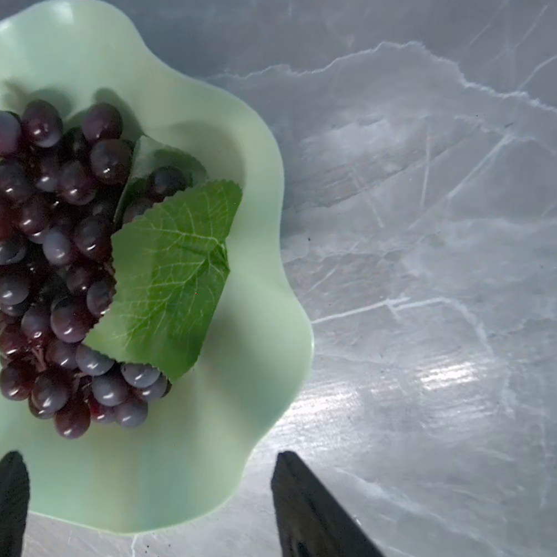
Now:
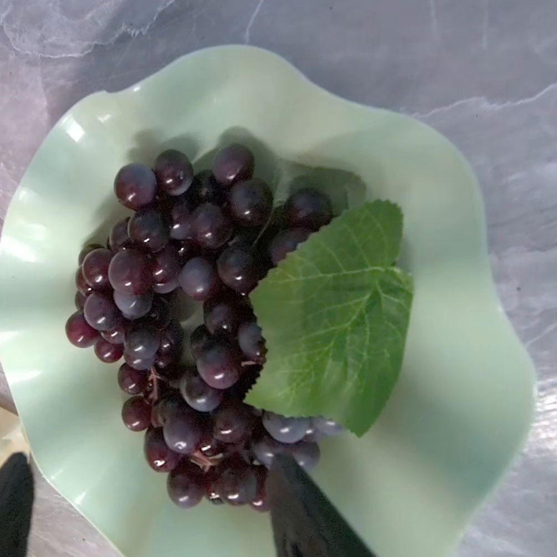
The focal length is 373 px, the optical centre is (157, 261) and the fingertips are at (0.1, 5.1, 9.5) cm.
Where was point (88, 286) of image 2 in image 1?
out of view
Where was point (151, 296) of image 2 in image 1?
[21, 245]
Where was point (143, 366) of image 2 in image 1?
[16, 312]
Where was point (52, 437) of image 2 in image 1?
out of view
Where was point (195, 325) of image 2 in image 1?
[61, 279]
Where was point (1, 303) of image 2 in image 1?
out of view
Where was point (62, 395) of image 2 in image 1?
out of view
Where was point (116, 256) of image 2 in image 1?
out of view
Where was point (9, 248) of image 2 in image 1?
out of view
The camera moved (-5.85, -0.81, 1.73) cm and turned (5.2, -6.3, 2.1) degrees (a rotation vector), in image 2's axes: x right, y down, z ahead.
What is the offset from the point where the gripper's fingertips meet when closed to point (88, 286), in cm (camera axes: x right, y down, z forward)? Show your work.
Match in image 1: out of view, so can't triangulate
Depth by eye ≈ 19.8 cm
Right of the camera = (x − centre x) × depth / focal length = (88 − 157) × 19.8 / 373 = -3.7 cm
Down from the camera = (y − centre y) × depth / focal length = (286 − 261) × 19.8 / 373 = 1.3 cm
From the fingertips = (right, down, depth) − fingertips = (-3.7, 1.3, 19.8) − (0.1, 5.1, 9.5) = (-3.8, -3.8, 10.3) cm
If I closed now, would that point be between the fingertips? no
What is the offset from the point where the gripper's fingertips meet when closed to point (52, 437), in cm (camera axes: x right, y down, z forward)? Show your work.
Match in image 1: out of view, so can't triangulate
Depth by eye ≈ 21.2 cm
Right of the camera ≈ -6.0 cm
Down from the camera ≈ 9.3 cm
From the fingertips = (right, down, depth) − fingertips = (-6.0, 9.3, 21.2) − (0.1, 5.1, 9.5) = (-6.1, 4.2, 11.7) cm
If I closed now, would that point be between the fingertips? no
